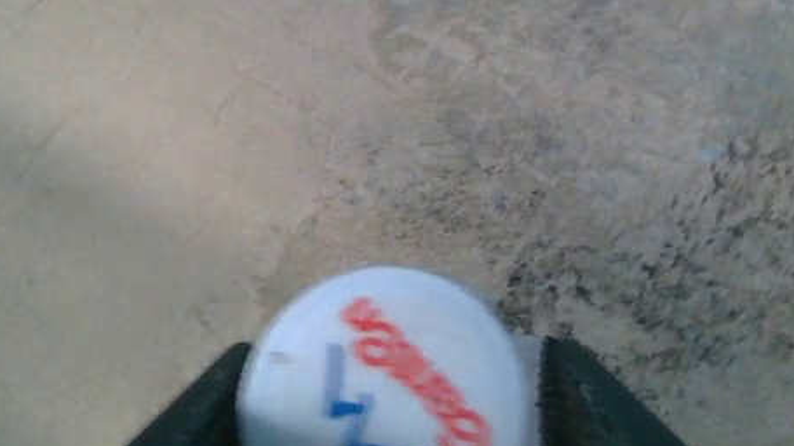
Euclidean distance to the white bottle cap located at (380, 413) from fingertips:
0.016 metres
